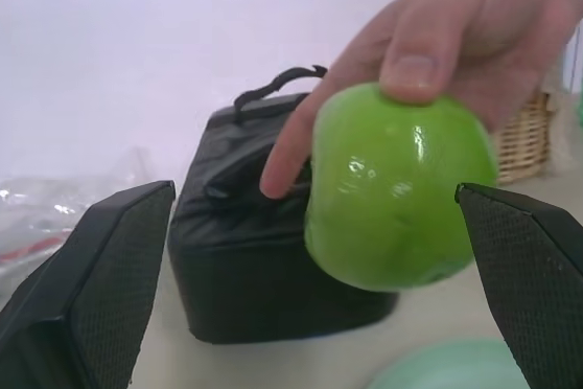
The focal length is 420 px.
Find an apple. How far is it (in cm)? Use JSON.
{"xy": [387, 231], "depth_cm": 11.7}
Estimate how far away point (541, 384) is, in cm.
7.2
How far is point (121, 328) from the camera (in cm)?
7.2
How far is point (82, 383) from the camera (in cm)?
6.1
